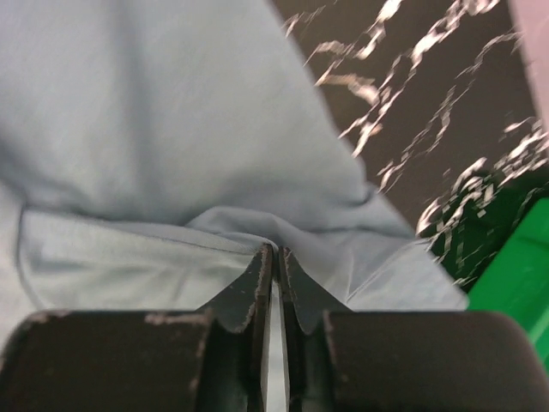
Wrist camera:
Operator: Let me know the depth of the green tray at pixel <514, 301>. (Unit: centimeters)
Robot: Its depth is about 26.3 centimeters.
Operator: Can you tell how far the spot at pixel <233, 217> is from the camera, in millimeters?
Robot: I'd estimate 176 millimeters.
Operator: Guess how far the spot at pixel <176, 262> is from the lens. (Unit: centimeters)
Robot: Roughly 17.0 centimeters.
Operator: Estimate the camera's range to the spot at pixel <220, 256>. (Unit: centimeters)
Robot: 17.6 centimeters or so.
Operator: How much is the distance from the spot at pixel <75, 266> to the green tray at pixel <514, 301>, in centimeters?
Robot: Around 30.6 centimeters.
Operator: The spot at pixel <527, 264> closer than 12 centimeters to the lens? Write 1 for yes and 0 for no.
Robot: 0
